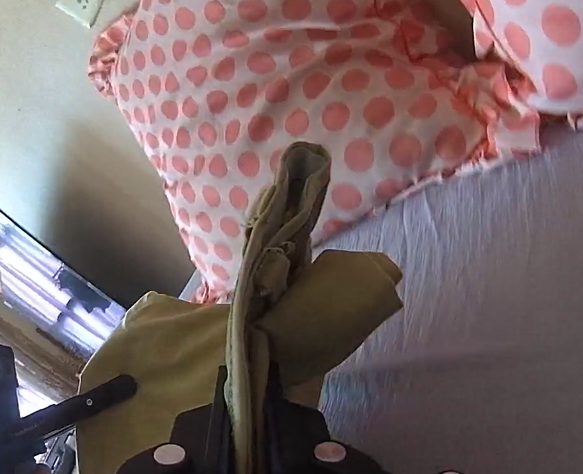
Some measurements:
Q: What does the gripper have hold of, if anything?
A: An olive-coloured piece of fabric
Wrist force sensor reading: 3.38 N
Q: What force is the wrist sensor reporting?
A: The wrist sensor is reporting 3.38 N.
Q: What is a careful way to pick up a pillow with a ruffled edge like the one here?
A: Grip it by its padded body rather than pulling on the ruffle, which could tear.
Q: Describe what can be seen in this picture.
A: A gripper lifts a bunched olive-coloured cloth over a greyish bed, with pink-dotted ruffled pillows behind it.
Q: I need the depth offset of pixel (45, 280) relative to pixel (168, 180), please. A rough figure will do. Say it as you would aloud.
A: Forty-eight centimetres.
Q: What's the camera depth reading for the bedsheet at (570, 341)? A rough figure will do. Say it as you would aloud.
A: Fifteen centimetres.
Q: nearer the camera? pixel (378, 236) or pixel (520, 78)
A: Pixel (520, 78).
